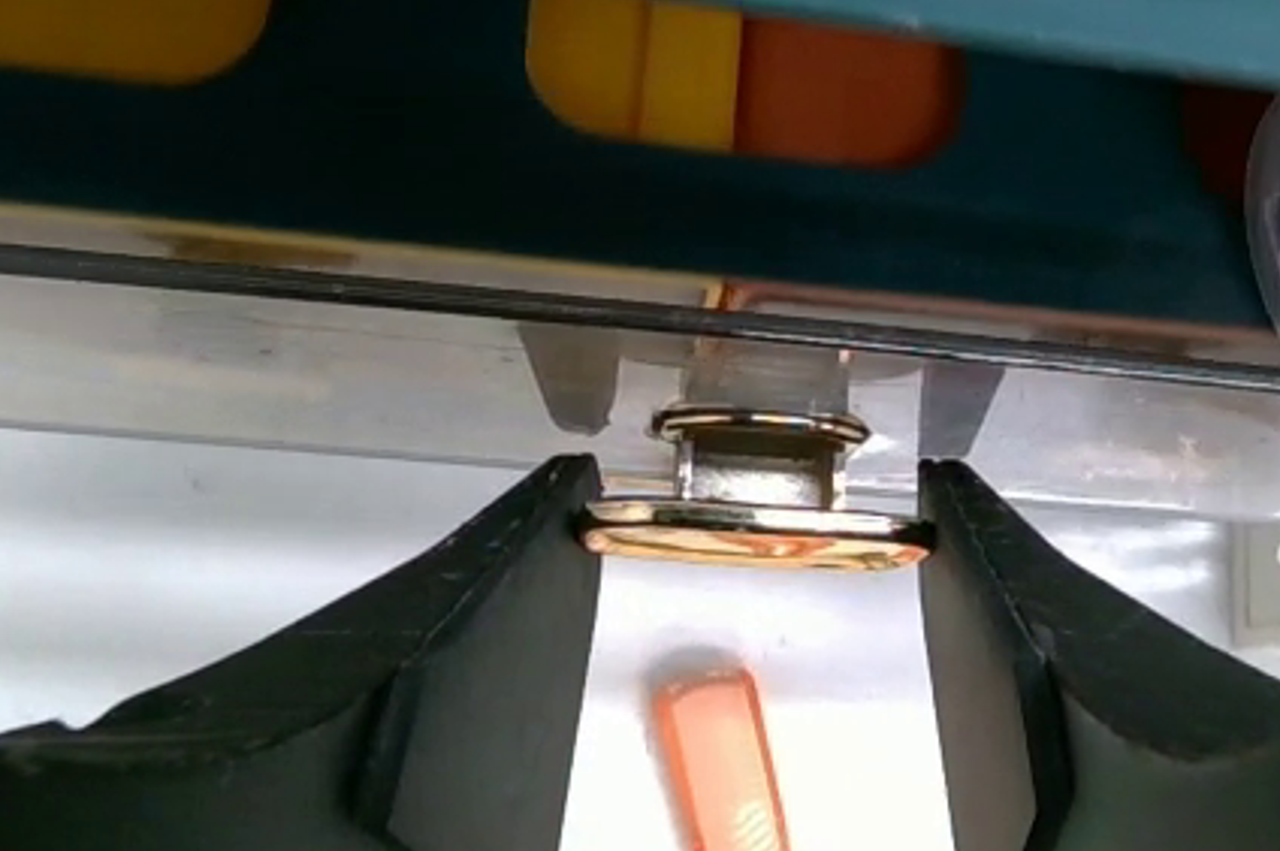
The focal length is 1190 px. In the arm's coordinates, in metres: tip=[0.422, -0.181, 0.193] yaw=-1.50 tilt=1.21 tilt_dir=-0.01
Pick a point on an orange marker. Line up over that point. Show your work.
Orange marker: at (720, 774)
Spot straight below the gripper: (753, 483)
Error right in the image ≈ 0.016 m, ignoring height (the point only appears left of the landing spot because of the viewpoint)
Error up in the image ≈ -0.039 m
Image right, in the arm's axes = (cos(yaw), sin(yaw)) = (cos(-1.50), sin(-1.50)) = (0.071, -0.997)
Image up, in the arm's axes = (-sin(yaw), cos(yaw)) = (0.997, 0.071)
Move = error right × image right + error up × image up = 0.016 × (0.071, -0.997) + (-0.039) × (0.997, 0.071) = (-0.038, -0.019) m
New position = tip + move = (0.422, -0.181) + (-0.038, -0.019) = (0.384, -0.200) m
Length of the move = √((-0.038)² + (-0.019)²) = 0.042 m
Lined up before moving (within 0.02 m)? 0.042 ≥ 0.02, so no
